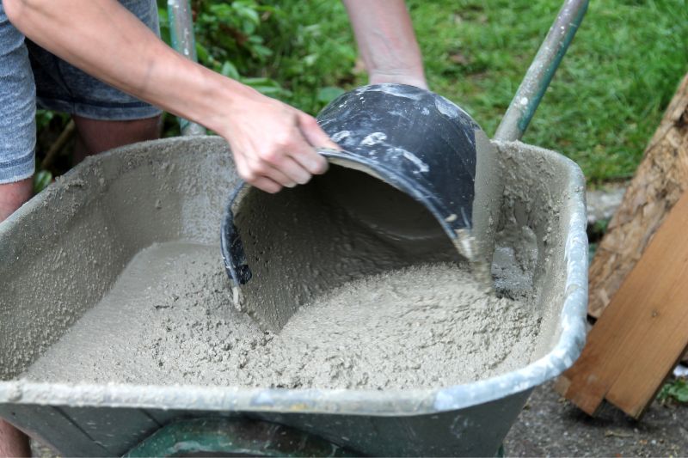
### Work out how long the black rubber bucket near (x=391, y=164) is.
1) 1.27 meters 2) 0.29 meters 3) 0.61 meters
2)

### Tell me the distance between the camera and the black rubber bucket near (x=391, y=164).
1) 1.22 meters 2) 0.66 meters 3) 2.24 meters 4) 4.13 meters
1)

